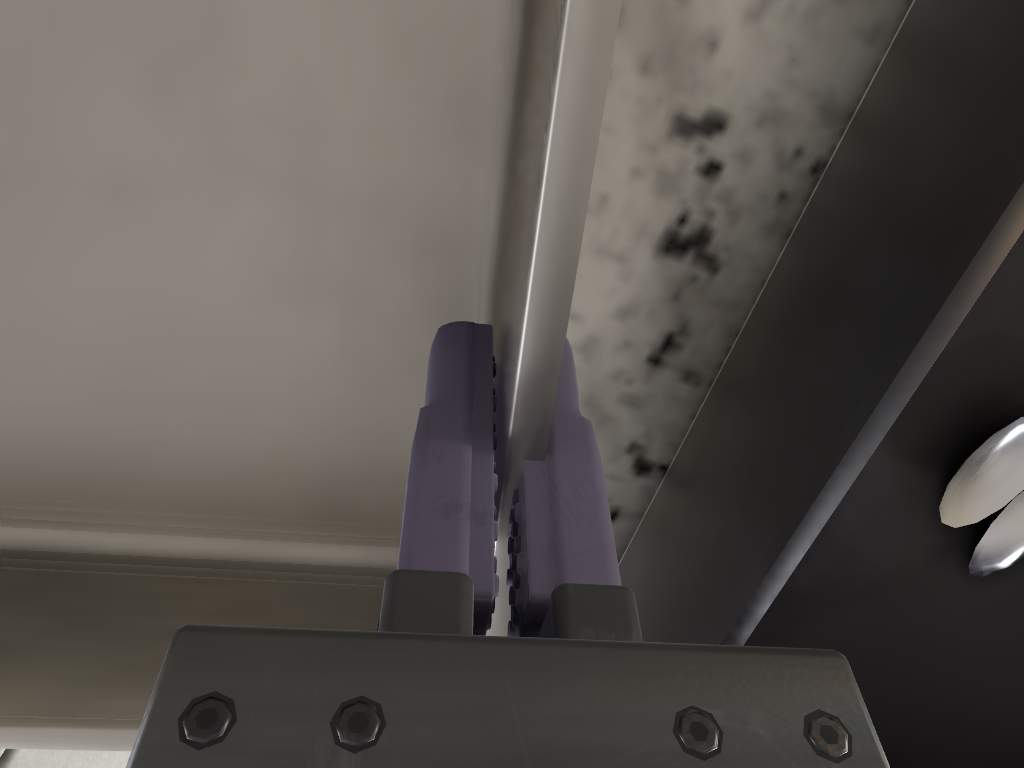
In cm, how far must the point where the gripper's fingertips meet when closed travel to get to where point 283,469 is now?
6.1

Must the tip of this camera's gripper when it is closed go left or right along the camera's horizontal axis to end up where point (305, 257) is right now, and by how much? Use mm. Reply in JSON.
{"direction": "left", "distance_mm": 38}

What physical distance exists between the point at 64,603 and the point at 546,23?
0.491 ft

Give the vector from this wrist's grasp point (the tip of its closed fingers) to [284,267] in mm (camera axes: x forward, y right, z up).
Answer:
(4, -42, 18)

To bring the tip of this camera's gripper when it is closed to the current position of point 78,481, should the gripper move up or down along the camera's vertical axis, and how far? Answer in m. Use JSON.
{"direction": "down", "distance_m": 0.027}

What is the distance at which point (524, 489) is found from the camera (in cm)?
9.7

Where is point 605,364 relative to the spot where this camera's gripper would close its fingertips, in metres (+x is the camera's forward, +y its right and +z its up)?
(0.071, 0.030, 0.001)

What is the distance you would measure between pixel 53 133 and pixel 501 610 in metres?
0.114

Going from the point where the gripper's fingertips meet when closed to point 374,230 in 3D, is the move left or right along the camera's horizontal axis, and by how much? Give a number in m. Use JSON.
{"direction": "left", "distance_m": 0.024}

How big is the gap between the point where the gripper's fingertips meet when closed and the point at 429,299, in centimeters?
2.1

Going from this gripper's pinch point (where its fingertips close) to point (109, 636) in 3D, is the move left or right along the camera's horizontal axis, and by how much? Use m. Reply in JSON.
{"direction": "left", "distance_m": 0.081}

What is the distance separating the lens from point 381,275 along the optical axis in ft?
0.447

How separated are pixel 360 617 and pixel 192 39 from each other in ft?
0.388

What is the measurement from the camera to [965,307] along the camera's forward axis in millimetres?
123

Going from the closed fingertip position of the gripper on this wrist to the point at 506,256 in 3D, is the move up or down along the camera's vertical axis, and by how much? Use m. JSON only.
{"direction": "up", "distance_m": 0.019}

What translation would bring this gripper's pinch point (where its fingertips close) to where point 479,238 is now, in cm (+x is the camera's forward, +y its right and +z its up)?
(0.3, -0.4, 2.3)

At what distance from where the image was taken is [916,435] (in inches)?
8.67

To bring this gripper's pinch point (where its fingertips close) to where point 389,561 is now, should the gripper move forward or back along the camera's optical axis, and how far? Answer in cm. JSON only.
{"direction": "forward", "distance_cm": 3.7}

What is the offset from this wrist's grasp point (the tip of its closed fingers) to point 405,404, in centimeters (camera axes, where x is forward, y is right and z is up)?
(2.0, -2.1, -0.9)

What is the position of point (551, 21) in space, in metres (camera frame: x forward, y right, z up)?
(0.085, 0.005, 0.045)
